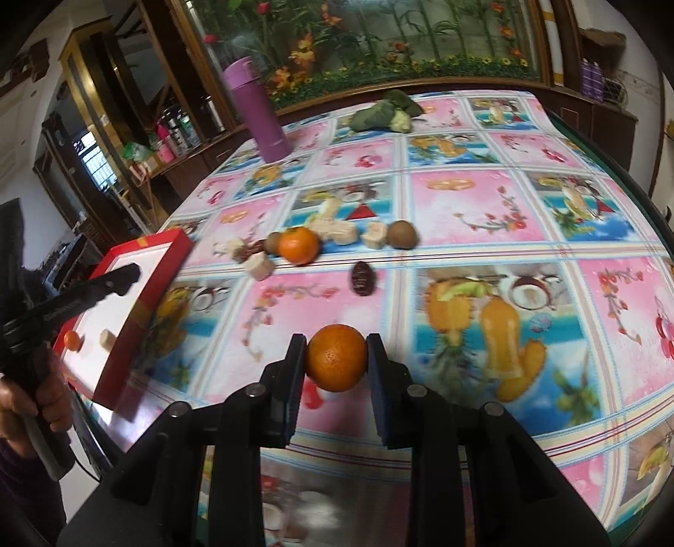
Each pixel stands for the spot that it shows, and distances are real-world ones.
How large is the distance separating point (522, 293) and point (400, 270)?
0.10 metres

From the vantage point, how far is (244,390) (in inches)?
3.01

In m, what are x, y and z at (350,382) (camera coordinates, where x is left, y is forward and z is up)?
(-0.007, 0.108, -0.046)

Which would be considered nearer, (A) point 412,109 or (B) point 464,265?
(B) point 464,265

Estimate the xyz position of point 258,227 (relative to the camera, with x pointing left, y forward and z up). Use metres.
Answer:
(0.092, 0.305, 0.061)

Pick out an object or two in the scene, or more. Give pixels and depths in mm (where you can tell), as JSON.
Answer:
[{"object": "lone date", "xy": [362, 278], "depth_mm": 181}, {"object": "brown kiwi", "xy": [402, 234], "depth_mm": 196}, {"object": "pale chunk", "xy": [108, 339]}]

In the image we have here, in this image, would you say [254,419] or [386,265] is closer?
[254,419]

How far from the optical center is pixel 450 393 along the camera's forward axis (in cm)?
12.2

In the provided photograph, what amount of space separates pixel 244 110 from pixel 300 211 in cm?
28.1

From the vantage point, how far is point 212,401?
16.0 cm

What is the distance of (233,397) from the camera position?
72 millimetres

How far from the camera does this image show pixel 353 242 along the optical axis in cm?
23.0

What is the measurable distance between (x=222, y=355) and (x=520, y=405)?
0.21 m

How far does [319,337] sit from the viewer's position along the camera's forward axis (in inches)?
4.54

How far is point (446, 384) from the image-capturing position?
4.98 inches

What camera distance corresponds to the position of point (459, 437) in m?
0.06

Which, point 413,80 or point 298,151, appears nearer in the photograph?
point 298,151

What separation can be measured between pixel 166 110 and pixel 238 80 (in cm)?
165.9
